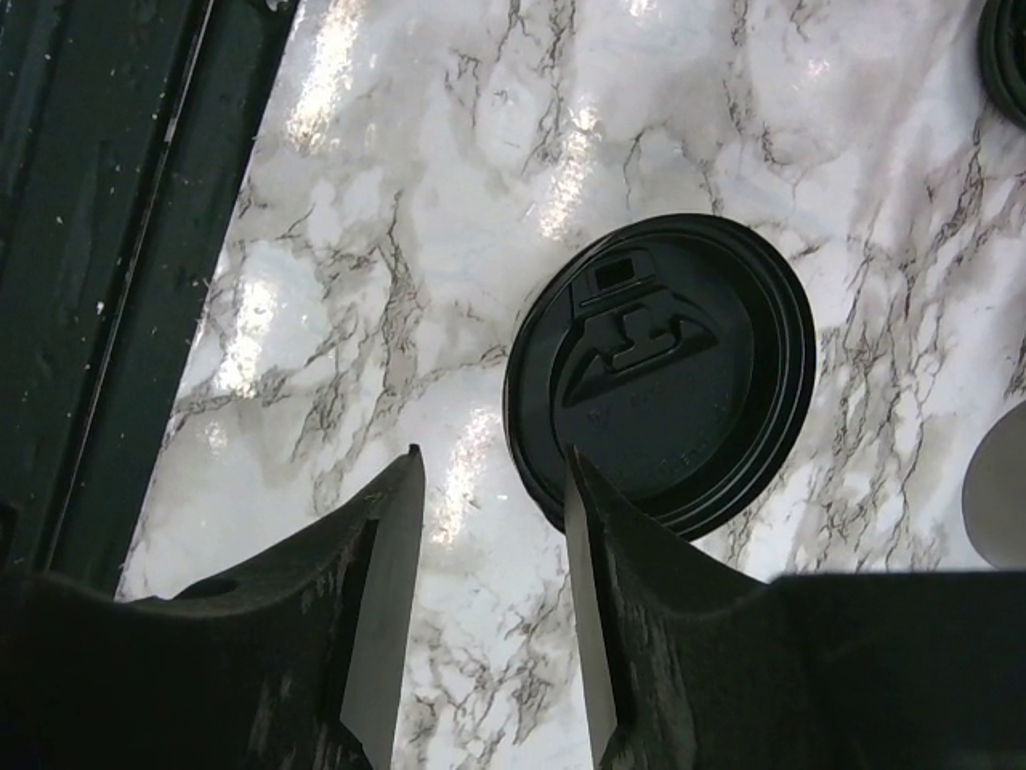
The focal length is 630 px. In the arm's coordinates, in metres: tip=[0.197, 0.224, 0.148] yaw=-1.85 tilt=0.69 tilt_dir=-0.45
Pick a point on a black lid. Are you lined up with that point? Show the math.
Black lid: at (664, 353)
Going straight down, the gripper lands at: (461, 373)
Gap right in the picture ≈ 0.050 m
Gap up in the picture ≈ 0.023 m
Picture right, in the arm's axes = (cos(yaw), sin(yaw)) = (cos(-1.85), sin(-1.85)) = (-0.276, -0.961)
Picture up, in the arm's axes = (-sin(yaw), cos(yaw)) = (0.961, -0.276)
Move = gap right × picture right + gap up × picture up = 0.050 × (-0.276, -0.961) + 0.023 × (0.961, -0.276) = (0.008, -0.054) m
Goal = tip + move = (0.197, 0.224) + (0.008, -0.054) = (0.205, 0.170) m
Length of the move = √(0.008² + (-0.054)²) = 0.055 m
Lined up (within 0.02 m)? 0.055 ≥ 0.02, so no
